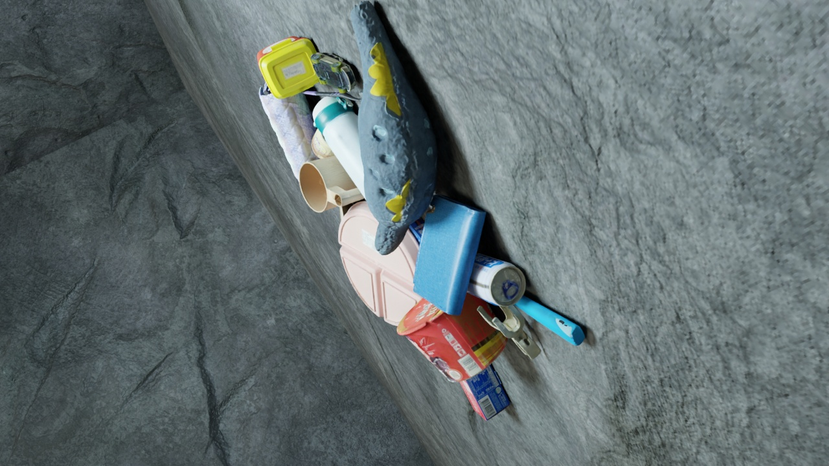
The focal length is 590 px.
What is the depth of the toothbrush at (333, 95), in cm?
87.2
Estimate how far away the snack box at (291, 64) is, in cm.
94.4
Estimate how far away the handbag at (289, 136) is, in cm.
110.0
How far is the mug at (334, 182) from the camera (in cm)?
96.9
